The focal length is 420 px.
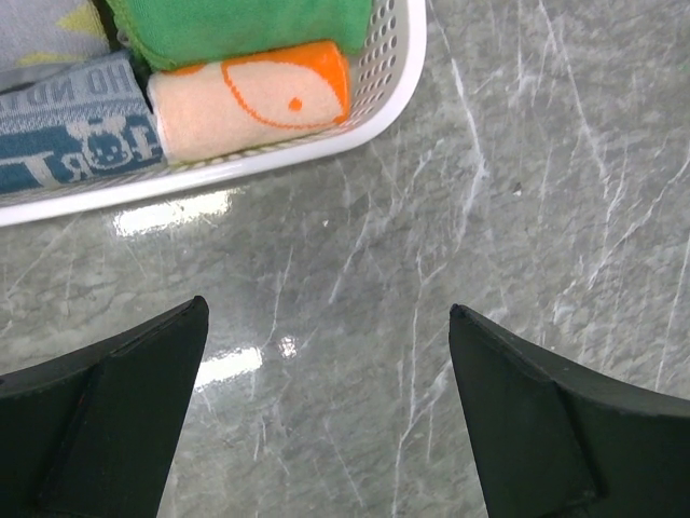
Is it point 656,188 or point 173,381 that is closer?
point 173,381

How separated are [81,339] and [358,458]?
0.25m

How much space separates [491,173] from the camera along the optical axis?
0.37 meters

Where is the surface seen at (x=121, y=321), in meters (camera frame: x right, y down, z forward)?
(-0.171, 0.046, 0.322)

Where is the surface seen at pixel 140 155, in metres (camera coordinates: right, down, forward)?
(-0.127, -0.066, 0.262)

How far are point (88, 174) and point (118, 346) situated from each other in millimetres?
206

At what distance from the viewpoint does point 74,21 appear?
240 millimetres

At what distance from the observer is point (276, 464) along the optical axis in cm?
36.6

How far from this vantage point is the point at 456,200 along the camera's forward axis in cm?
36.9

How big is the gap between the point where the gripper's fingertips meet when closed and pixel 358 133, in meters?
0.14

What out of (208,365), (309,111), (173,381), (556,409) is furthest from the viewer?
(208,365)

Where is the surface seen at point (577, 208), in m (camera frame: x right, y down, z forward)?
(0.222, -0.050, 0.398)

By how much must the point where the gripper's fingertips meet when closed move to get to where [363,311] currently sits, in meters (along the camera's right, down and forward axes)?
(0.023, 0.025, 0.215)

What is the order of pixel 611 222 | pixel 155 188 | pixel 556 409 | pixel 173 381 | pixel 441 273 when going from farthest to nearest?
pixel 611 222 > pixel 441 273 > pixel 155 188 > pixel 173 381 > pixel 556 409

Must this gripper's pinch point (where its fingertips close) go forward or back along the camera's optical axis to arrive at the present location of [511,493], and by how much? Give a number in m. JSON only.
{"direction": "back", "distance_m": 0.056}

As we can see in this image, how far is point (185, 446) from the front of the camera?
34.6 centimetres

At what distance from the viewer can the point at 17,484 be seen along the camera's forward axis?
67 mm

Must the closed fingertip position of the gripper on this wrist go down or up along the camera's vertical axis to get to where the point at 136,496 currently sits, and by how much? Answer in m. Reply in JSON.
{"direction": "down", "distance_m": 0.039}

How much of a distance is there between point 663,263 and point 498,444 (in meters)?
0.44

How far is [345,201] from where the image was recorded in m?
0.35

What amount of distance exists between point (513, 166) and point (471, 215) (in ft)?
0.19

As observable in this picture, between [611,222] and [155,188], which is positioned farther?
[611,222]

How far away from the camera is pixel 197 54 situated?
0.26m

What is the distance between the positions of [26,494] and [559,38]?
45.4 cm

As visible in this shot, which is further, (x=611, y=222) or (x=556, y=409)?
(x=611, y=222)

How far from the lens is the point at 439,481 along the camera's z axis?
405 mm

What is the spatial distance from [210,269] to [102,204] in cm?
11.2
